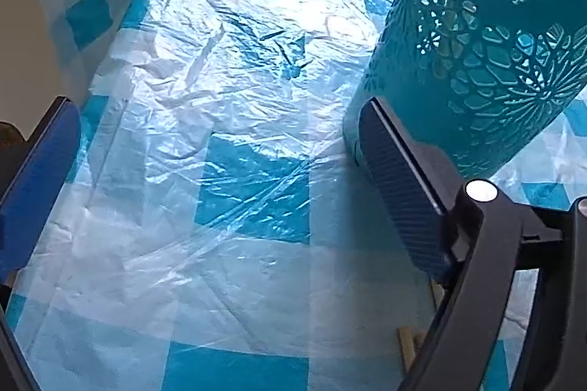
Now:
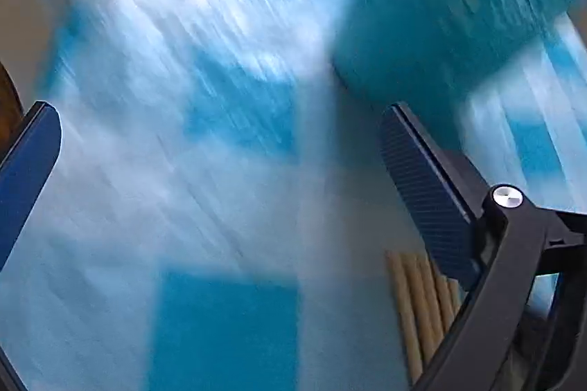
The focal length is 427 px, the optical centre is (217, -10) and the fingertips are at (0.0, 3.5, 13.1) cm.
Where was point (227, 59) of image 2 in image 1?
[239, 140]
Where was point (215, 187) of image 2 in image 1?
[225, 269]
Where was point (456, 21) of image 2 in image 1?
[463, 96]
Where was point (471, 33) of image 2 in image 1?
[479, 106]
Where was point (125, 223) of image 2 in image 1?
[135, 302]
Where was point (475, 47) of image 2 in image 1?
[483, 119]
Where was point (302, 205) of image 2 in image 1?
[313, 287]
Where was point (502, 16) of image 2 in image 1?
[508, 85]
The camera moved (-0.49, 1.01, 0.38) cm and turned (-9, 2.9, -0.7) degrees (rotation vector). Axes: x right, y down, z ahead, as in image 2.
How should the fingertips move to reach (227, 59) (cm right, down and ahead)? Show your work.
In image 1: (239, 140)
Lens distortion: too large to triangulate
Depth ~ 21.8 cm
Right of the camera = (x - centre x) * depth / focal length = (227 - 217) * 21.8 / 427 = 0.5 cm
Down from the camera = (y - centre y) * depth / focal length = (59 - (-10)) * 21.8 / 427 = 3.5 cm
Offset = (right, down, depth) - fingertips = (0.5, 3.5, 21.8) - (0.0, 3.5, 13.1) = (0.5, 0.0, 8.7) cm
If I closed now, would that point be between the fingertips? no
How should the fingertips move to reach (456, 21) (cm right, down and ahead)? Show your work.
In image 1: (463, 96)
Lens distortion: too large to triangulate
Depth ~ 16.7 cm
Right of the camera ~ 10.6 cm
Down from the camera ~ 1.4 cm
Offset = (right, down, depth) - fingertips = (10.6, 1.4, 16.7) - (0.0, 3.5, 13.1) = (10.6, -2.1, 3.6) cm
If I closed now, would that point be between the fingertips? no
